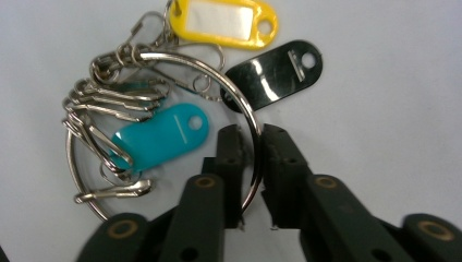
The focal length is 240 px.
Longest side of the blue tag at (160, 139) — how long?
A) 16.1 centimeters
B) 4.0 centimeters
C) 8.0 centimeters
B
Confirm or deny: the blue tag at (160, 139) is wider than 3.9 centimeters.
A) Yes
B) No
B
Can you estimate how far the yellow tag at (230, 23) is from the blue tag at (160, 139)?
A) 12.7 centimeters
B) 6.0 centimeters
B
